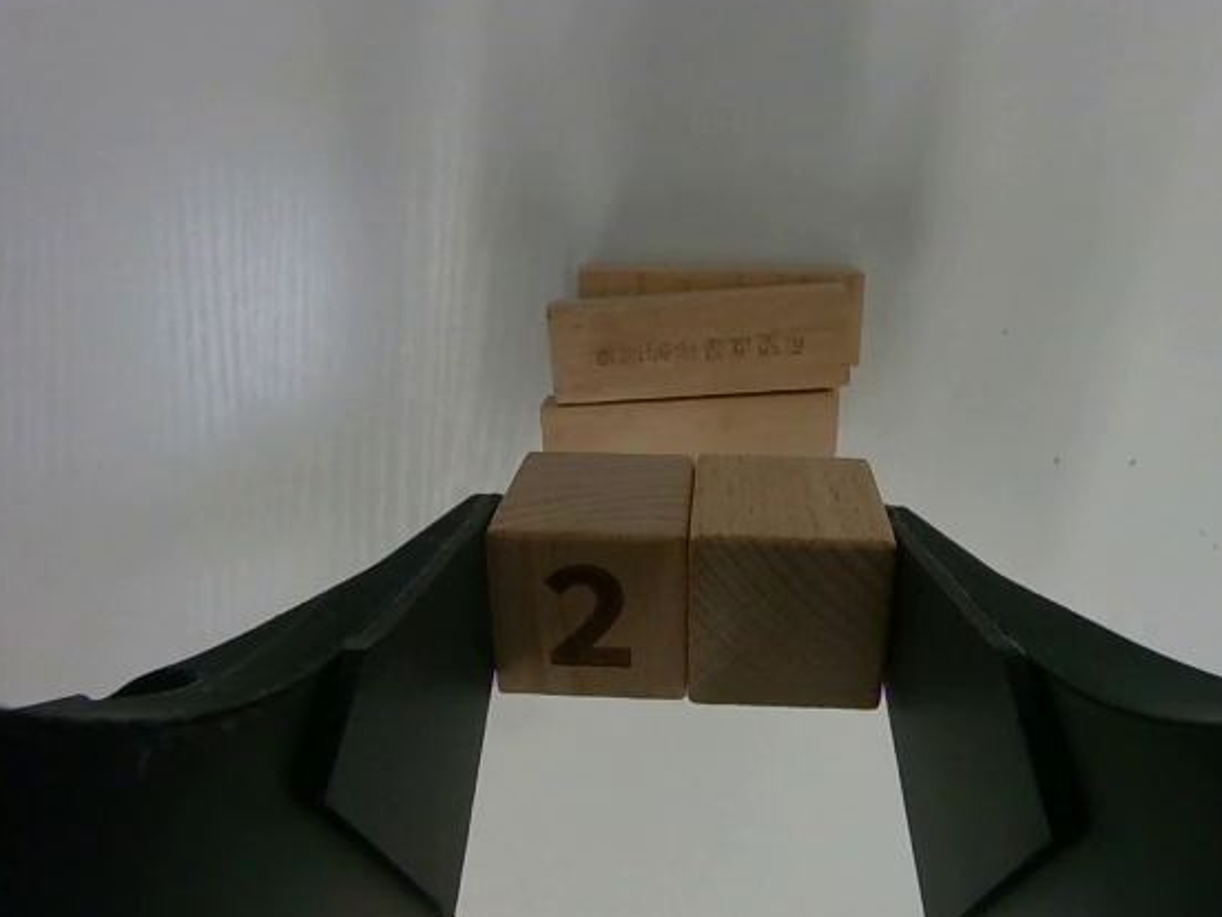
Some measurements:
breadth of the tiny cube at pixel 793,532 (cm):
3
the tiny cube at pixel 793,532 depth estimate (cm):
13
